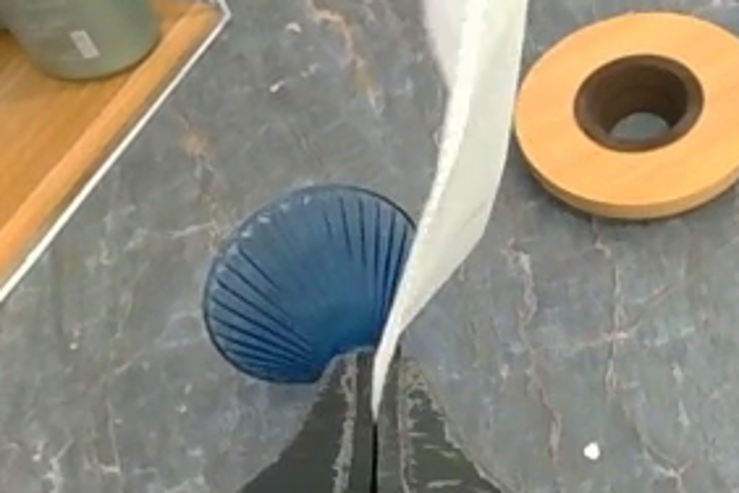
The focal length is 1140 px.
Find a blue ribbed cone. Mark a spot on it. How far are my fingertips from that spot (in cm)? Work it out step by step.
Where the fingertips would meet: at (379, 383), depth ≈ 14.9 cm
Blue ribbed cone: at (302, 284), depth ≈ 49.1 cm
Ahead = object depth − fingertip depth = 49.1 − 14.9 = 34.2 cm
Right of the fingertips ≈ -3.7 cm
Down from the fingertips ≈ 0.0 cm
Total distance = √(ahead² + right² + down²) = √(34.2² + (-3.7)² + 0.0²) = 34.4 cm
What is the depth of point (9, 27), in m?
0.654
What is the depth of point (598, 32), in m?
0.578
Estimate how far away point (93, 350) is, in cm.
57.4
